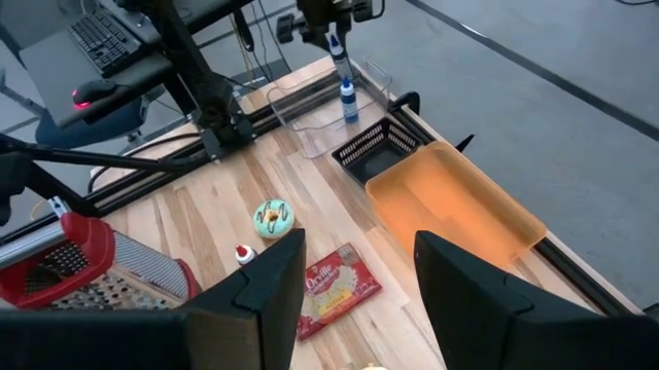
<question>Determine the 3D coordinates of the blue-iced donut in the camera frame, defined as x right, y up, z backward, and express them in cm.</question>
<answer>(-11.3, -6.6, -66.9)</answer>
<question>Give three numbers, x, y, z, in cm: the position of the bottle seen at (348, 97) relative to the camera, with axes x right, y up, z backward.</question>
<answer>(4.1, 19.8, -74.6)</answer>
